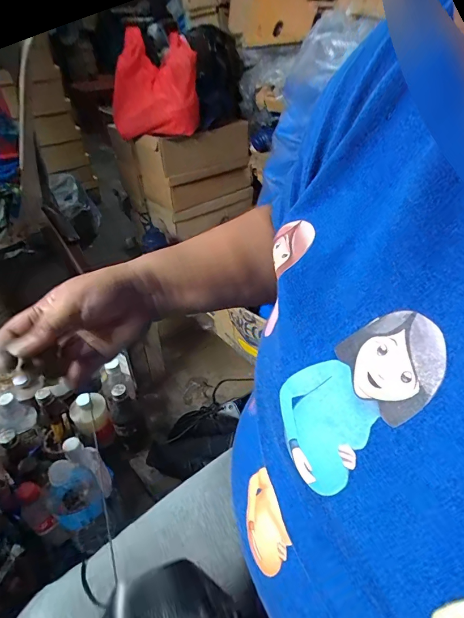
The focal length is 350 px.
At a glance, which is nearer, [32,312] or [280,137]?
[32,312]

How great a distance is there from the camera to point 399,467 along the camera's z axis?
0.455 feet

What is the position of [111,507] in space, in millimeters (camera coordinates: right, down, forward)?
(-242, 398, 708)

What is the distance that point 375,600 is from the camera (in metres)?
0.140

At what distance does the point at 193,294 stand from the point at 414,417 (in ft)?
0.775

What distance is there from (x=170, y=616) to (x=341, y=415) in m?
0.168

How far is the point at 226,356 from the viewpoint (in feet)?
3.346

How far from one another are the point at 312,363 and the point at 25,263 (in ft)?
4.841

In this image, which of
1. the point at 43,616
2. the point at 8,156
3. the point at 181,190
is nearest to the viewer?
the point at 43,616

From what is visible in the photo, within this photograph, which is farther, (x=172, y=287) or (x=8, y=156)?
(x=8, y=156)

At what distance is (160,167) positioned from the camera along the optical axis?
109.3cm

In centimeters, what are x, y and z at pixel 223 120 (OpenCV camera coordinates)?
(-2.6, -57.8, 108.4)

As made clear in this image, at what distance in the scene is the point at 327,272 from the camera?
18.6cm

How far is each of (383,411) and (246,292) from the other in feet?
0.757

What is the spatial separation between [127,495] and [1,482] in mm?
341

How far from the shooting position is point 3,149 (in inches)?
29.49

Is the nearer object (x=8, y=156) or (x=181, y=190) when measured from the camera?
(x=8, y=156)

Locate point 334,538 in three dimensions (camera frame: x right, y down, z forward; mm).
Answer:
(45, 102, 156)

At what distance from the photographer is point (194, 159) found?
1.019 m

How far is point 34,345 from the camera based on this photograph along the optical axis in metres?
0.265

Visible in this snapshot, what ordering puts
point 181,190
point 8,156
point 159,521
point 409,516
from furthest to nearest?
1. point 181,190
2. point 8,156
3. point 159,521
4. point 409,516

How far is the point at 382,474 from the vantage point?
142mm

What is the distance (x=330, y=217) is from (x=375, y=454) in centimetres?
12.5
